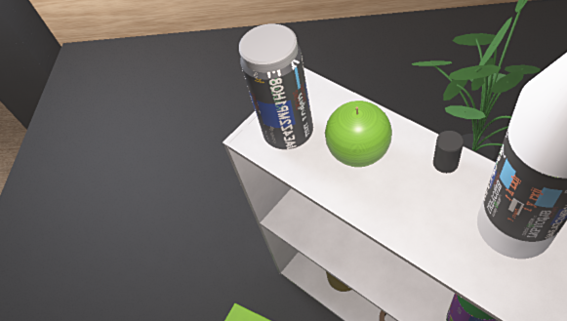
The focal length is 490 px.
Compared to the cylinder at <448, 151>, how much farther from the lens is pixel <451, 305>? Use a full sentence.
Taking the cylinder at <448, 151> as the reference, pixel <451, 305> is farther away by 9.8 cm.

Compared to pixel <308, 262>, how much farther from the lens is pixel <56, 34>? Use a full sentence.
Taking pixel <308, 262> as the reference, pixel <56, 34> is farther away by 50.7 cm.

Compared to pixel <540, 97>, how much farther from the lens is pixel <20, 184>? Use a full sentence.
Taking pixel <540, 97> as the reference, pixel <20, 184> is farther away by 86.7 cm.

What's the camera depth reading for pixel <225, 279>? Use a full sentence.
Pixel <225, 279> sits 97.8 cm from the camera.

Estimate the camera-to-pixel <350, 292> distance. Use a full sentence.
Pixel <350, 292> has a depth from the camera of 91.4 cm.

